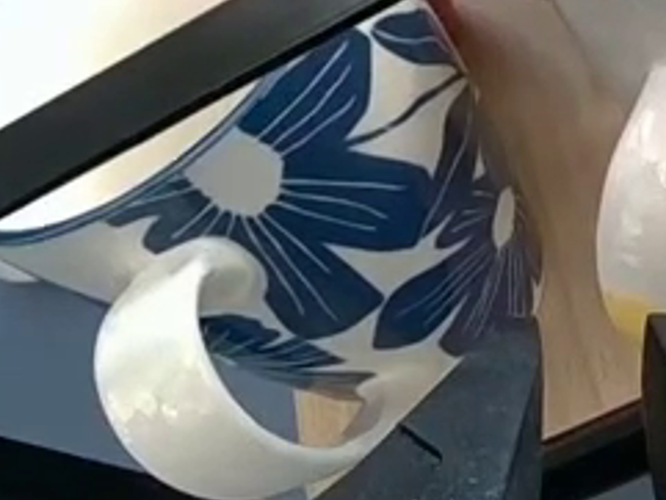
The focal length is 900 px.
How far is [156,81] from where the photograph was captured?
4.40 inches

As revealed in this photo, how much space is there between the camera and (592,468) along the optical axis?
235 millimetres

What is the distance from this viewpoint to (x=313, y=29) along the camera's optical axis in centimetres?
10.3

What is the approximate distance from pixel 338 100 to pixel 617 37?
48mm

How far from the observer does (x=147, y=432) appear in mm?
143

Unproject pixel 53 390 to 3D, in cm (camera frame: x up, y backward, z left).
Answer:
(-5.4, -38.3, 10.5)

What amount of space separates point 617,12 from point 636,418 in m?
0.106

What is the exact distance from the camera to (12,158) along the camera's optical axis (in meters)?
0.118

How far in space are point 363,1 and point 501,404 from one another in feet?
0.157

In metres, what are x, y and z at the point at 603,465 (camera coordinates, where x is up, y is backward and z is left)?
(-0.058, -0.234, -0.072)

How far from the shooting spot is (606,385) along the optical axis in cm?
20.7

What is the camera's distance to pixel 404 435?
75mm

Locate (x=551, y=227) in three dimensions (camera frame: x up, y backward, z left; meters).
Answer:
(0.006, -0.235, -0.058)

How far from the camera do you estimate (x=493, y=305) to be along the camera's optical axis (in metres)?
0.194

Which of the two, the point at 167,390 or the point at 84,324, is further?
the point at 84,324

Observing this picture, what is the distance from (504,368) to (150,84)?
0.179 feet

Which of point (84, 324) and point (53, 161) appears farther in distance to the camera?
point (84, 324)

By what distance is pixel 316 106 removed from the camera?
14.1 cm

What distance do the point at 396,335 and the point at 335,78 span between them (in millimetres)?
57
